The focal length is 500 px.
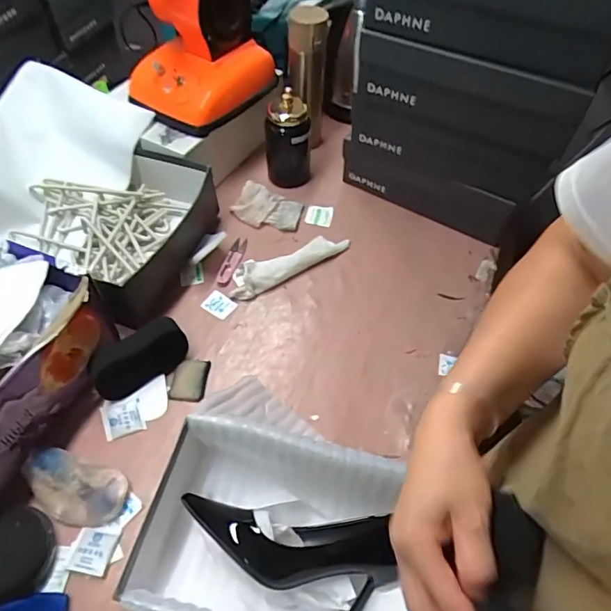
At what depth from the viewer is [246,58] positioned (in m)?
0.807

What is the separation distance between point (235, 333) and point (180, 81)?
15.71 inches

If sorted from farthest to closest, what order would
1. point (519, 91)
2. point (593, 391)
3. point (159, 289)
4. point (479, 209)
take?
point (479, 209)
point (159, 289)
point (519, 91)
point (593, 391)

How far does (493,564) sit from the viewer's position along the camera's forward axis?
11.88 inches

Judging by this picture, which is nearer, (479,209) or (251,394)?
(251,394)

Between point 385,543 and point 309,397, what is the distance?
0.216m

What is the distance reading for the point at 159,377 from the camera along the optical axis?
652 millimetres

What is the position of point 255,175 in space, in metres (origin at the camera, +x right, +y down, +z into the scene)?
(-0.090, -0.236, 0.895)

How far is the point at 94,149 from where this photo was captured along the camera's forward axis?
80.8cm

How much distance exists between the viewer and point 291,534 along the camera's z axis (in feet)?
1.720

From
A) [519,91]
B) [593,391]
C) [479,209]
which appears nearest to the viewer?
[593,391]

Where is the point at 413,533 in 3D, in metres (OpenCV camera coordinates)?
(0.069, 0.146, 0.318)

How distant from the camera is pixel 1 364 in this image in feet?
1.641

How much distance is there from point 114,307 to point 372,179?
1.524 feet

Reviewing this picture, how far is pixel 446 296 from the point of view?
747mm

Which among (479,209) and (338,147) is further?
(338,147)

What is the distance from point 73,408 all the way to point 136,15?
76.2 cm

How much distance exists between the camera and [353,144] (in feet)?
2.672

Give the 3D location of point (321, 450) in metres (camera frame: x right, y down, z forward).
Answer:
(0.016, 0.151, 0.515)

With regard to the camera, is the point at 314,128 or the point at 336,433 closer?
the point at 336,433

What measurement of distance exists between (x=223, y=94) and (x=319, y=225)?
0.261 m

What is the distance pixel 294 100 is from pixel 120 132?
30.6 centimetres

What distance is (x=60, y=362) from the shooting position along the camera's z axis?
0.577m
